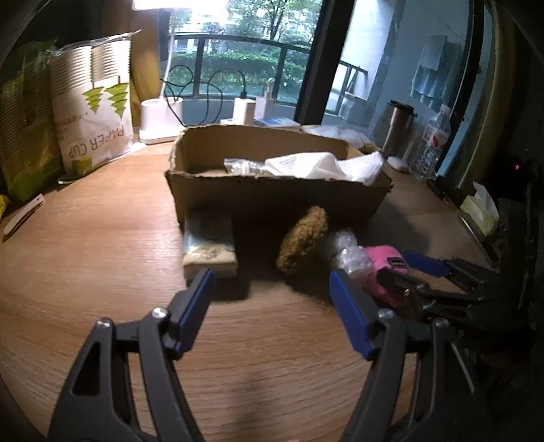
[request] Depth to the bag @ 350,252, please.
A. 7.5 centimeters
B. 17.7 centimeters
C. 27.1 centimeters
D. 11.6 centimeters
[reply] B
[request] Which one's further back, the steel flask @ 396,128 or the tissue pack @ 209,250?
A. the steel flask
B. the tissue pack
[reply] A
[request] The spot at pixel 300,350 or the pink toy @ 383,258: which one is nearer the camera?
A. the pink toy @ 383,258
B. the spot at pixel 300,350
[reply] B
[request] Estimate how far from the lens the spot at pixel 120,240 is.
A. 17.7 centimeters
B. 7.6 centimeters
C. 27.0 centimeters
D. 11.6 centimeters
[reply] A
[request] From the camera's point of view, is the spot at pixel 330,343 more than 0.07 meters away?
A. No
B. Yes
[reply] B
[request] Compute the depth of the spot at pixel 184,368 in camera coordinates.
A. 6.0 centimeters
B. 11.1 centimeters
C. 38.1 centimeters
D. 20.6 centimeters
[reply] B
